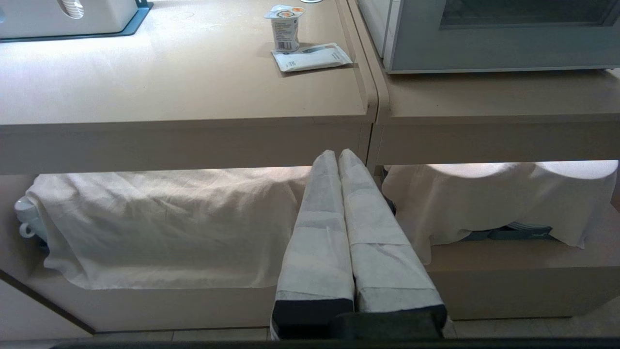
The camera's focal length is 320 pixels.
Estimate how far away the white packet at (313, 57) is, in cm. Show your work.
Physical span ≈ 12.2 cm
Opposite edges: (277, 62), (346, 53)
Span in the image = sqrt((346 - 277)^2 + (62 - 53)^2) = 70 px
Depth = focal length * physical span / span in the image = 320 * 12.2 / 70 = 55.8 cm
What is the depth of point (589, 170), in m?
0.693
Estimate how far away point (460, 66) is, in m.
0.476
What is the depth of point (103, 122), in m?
0.422
